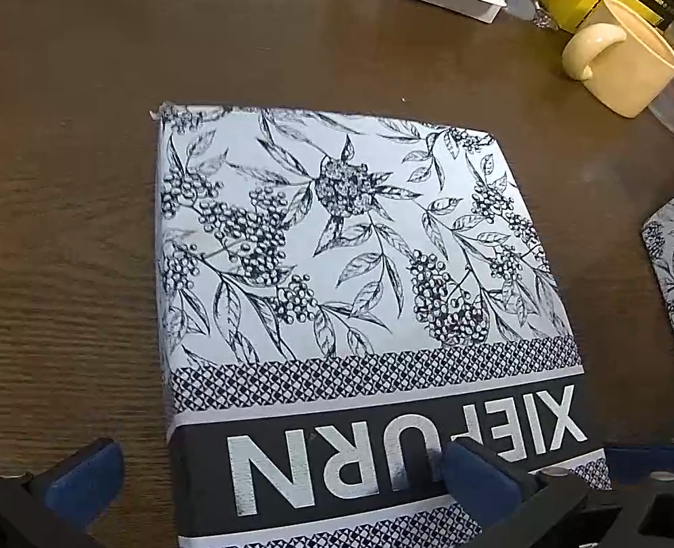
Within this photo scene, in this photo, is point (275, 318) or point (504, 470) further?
point (275, 318)

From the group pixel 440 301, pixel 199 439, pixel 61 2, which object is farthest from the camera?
pixel 61 2

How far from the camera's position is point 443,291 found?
0.179 meters

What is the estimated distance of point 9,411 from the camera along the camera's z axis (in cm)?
14.4

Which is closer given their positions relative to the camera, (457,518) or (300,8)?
(457,518)

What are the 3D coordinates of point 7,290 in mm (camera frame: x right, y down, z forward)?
(-125, 4, 164)

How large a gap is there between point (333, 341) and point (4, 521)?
10.8 centimetres

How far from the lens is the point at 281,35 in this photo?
0.934 feet

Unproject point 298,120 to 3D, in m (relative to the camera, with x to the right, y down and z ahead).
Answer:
(-0.015, -0.062, 0.197)

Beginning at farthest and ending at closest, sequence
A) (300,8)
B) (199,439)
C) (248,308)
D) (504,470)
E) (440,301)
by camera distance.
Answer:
(300,8), (440,301), (248,308), (199,439), (504,470)

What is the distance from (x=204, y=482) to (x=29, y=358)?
86mm

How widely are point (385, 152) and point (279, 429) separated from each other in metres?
0.120

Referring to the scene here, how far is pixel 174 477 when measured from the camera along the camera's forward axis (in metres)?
0.127

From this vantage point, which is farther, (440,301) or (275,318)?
(440,301)

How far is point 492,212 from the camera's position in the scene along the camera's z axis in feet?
0.683

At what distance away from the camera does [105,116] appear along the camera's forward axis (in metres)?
0.216

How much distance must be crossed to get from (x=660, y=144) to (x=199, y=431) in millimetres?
479

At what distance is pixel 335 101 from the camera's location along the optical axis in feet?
0.879

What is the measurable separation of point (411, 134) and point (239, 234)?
0.314ft

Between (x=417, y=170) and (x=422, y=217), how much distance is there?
2.4 centimetres

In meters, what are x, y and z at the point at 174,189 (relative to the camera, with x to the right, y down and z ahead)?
(-0.054, -0.029, 0.163)

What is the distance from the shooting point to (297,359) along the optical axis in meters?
0.149

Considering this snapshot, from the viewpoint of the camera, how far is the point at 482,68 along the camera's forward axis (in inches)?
13.36
